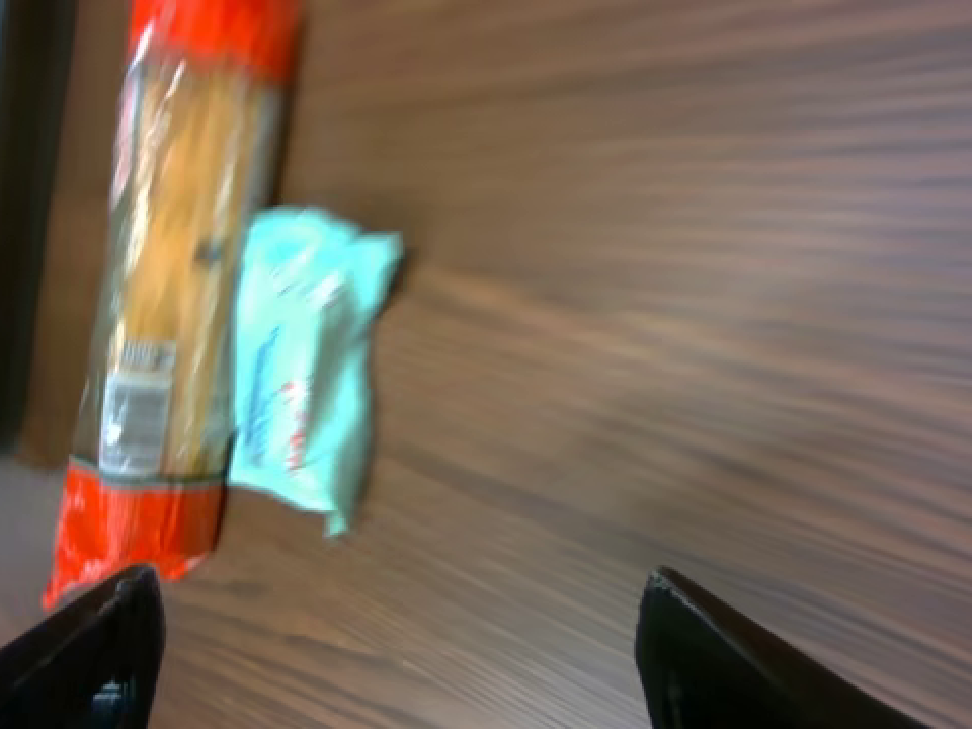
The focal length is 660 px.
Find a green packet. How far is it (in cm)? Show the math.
Location: (318, 266)
Opposite edges: (281, 499), (328, 215)
Apparent size = √((328 − 281)² + (499 − 215)²) = 288 px
Real size ≈ 11.8 cm
Depth = focal length × real size ÷ apparent size = 660 × 11.8 ÷ 288 = 27.0 cm
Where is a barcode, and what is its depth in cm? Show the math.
Location: (134, 408)
Opposite edges: (130, 474), (139, 375)
Apparent size = √((139 − 130)² + (474 − 375)²) = 99 px
Real size ≈ 4.3 cm
Depth = focal length × real size ÷ apparent size = 660 × 4.3 ÷ 99 = 28.7 cm
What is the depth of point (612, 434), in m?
0.228
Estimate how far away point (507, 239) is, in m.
0.249
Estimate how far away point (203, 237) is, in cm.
28.2
